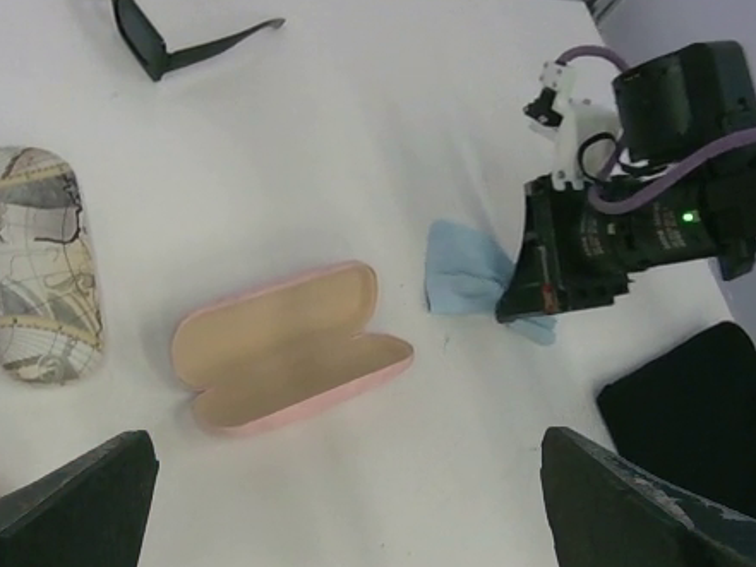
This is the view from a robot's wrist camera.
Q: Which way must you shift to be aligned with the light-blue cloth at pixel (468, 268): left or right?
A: That's right.
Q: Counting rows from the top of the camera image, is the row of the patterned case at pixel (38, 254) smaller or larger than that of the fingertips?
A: The row number is smaller for the patterned case at pixel (38, 254).
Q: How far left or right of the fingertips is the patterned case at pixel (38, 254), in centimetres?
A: Should be 18.5 cm to the left.
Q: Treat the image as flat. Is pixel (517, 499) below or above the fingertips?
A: Pixel (517, 499) appears below the fingertips in the image.
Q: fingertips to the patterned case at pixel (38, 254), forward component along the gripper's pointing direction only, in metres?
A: Estimated 0.221 m.
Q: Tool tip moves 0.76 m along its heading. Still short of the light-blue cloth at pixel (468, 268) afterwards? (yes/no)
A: no
